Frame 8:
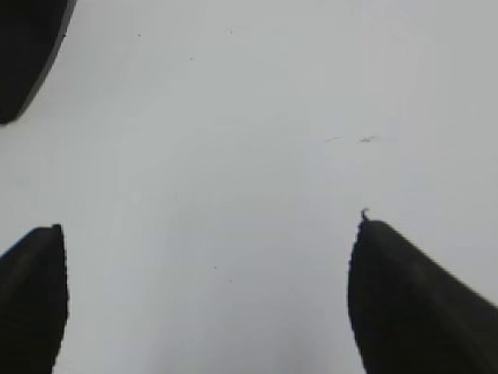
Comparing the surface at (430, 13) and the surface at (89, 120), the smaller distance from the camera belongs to the surface at (89, 120).
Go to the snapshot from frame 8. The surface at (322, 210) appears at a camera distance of 36.8 cm.
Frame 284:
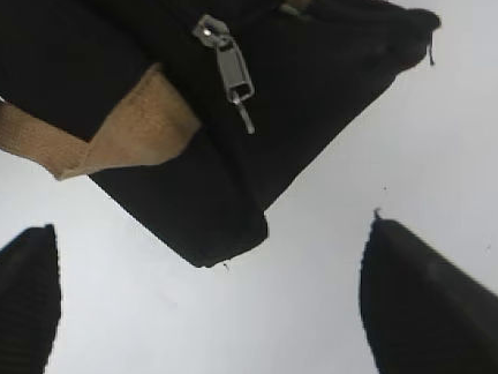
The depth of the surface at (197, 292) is 36.3 cm.
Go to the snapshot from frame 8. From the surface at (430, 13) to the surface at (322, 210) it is 20.8 cm.
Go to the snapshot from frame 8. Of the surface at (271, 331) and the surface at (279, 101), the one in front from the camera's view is the surface at (271, 331).
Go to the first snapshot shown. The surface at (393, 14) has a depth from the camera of 45.7 cm.
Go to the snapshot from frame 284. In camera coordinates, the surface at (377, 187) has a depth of 35.6 cm.
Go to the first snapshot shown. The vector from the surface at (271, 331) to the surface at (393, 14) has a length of 27.6 cm.
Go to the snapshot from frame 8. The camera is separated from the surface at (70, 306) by 32.3 cm.
